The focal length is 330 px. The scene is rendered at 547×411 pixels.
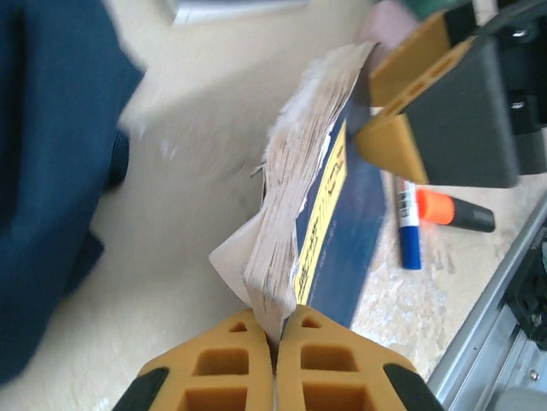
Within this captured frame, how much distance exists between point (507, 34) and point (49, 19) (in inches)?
6.79

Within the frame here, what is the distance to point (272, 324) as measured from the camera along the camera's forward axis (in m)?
0.07

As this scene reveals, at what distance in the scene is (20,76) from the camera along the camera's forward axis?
0.394 ft

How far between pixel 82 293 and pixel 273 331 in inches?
5.04

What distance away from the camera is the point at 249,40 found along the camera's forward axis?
0.811 ft

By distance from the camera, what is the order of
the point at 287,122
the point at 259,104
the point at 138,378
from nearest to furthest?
the point at 138,378 < the point at 287,122 < the point at 259,104

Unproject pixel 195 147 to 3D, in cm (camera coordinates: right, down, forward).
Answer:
(-4.6, -3.4, 20.7)

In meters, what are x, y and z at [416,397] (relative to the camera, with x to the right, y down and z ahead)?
(0.024, 0.031, 0.053)

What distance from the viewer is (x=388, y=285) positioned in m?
0.25

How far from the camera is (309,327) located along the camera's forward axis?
79mm

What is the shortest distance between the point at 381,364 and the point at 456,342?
265 millimetres

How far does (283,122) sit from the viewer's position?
0.11 meters

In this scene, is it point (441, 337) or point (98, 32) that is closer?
point (98, 32)

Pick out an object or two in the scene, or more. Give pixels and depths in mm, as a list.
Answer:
- notebook (299, 197): 89 mm
- bag (51, 171): 117 mm

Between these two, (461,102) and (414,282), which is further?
(414,282)

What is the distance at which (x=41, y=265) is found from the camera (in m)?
0.12

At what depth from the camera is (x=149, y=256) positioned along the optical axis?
0.18 m
